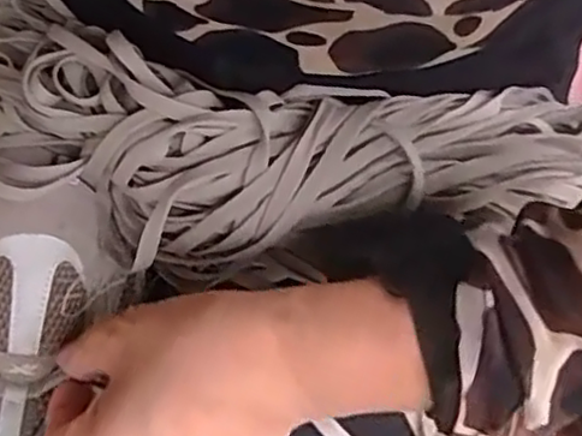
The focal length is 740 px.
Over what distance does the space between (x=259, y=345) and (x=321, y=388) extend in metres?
0.025

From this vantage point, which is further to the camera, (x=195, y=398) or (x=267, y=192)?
(x=267, y=192)

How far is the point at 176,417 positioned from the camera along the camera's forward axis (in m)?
0.261

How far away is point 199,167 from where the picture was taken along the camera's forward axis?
1.001 ft

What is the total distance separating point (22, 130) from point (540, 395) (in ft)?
0.800

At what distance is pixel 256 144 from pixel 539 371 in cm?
13.2

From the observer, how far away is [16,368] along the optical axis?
1.075ft

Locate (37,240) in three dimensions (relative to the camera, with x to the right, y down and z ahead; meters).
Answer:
(-0.113, 0.011, 0.317)

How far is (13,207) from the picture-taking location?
319 millimetres

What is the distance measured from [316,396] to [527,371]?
0.067 metres

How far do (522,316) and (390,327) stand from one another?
0.127 feet

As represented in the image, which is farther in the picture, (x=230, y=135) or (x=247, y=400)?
(x=230, y=135)

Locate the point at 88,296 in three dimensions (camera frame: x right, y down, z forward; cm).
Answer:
(-9.7, 3.7, 34.7)

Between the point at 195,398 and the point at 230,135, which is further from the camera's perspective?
the point at 230,135

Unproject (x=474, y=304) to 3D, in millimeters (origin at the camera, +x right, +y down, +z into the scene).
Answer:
(54, 25, 246)

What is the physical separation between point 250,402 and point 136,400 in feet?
0.130

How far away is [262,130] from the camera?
308 mm

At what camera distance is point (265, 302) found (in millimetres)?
267

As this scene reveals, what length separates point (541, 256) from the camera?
0.841 feet

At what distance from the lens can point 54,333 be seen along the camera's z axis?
0.332 m

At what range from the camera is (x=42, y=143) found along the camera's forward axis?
0.340 metres
